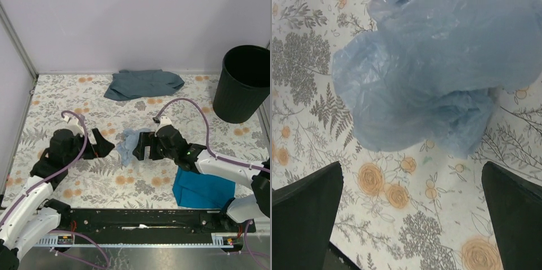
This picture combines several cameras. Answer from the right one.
**side-to-side offset of the bag at x=442, y=73 from fingertips
A rough figure will do.**
From here, 17mm to the right.

**Along the direction of approach, how far does the bag at x=442, y=73 lie ahead of the tips? A rough figure will do.**
The bag at x=442, y=73 is 35mm ahead.

